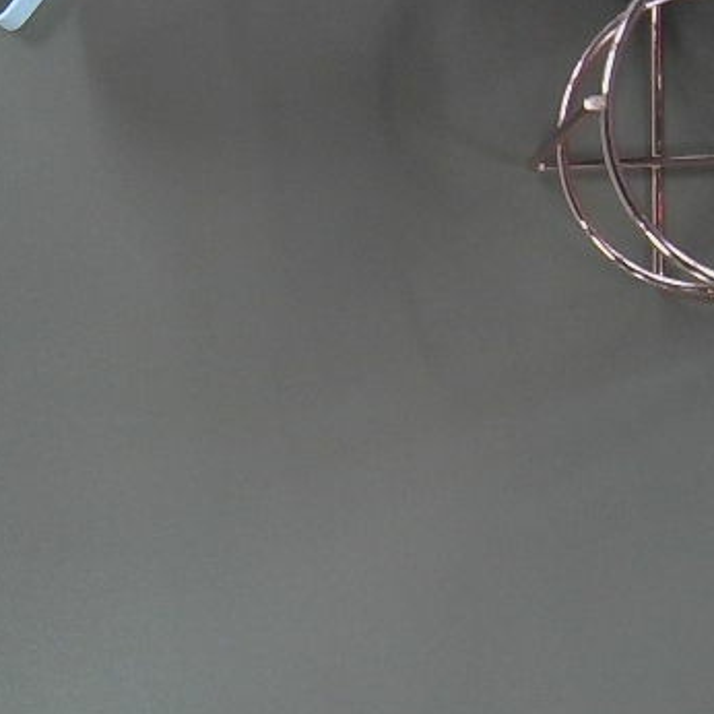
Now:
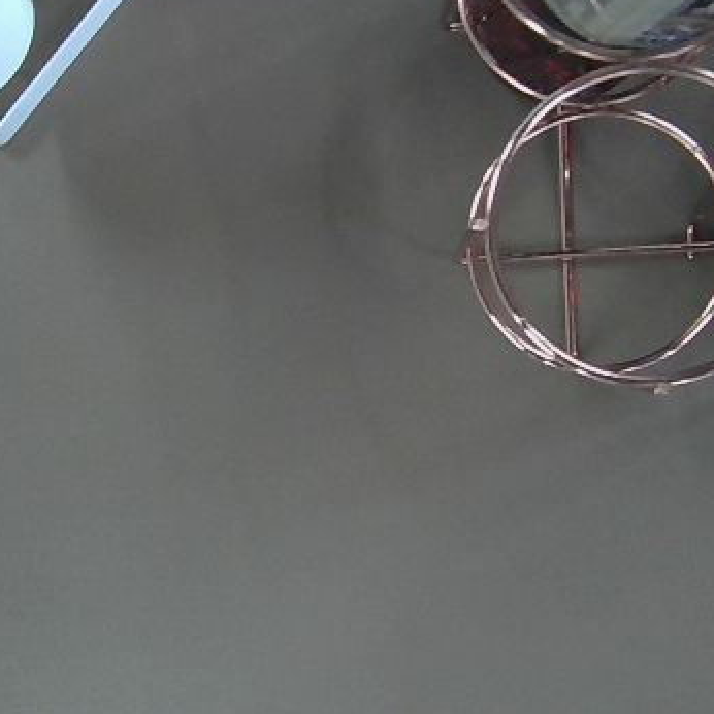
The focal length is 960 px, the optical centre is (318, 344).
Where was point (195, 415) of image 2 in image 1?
[230, 339]
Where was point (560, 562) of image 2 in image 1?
[634, 507]
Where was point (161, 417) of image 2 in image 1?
[193, 341]
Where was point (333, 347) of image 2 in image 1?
[386, 265]
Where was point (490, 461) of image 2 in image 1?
[560, 395]
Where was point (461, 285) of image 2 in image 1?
[535, 195]
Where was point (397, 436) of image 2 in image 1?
[456, 365]
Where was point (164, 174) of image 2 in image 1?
[198, 65]
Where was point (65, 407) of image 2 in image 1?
[85, 328]
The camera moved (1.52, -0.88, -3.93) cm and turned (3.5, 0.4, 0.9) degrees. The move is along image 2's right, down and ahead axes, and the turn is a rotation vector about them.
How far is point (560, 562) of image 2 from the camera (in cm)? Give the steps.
In image 1: (634, 507)
Lens distortion: small
Without the rotation = (634, 507) rotated by (-3.5, -0.4, -0.9) degrees = (633, 563)
Parallax in x = 633 - 560 = 73 px
Pixels from centre = 633 - 318 = 315 px
Depth = (focal length × move right - pixels from centre × move ahead) / parallax = (960 × 1.52 - 315 × (-3.93)) / 73 = (1459.2 - (-1237.95)) / 73 = 2697.15 / 73 = 36.9 cm
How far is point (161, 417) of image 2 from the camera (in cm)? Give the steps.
In image 1: (193, 341)
Lens distortion: small
Without the rotation = (193, 341) rotated by (-3.5, -0.4, -0.9) degrees = (186, 402)
Parallax in x = 186 - 161 = 25 px
Pixels from centre = 186 - 318 = -132 px
Depth = (focal length × move right - pixels from centre × move ahead) / parallax = (960 × 1.52 - (-132) × (-3.93)) / 25 = (1459.2 - 518.76) / 25 = 940.44 / 25 = 37.6 cm
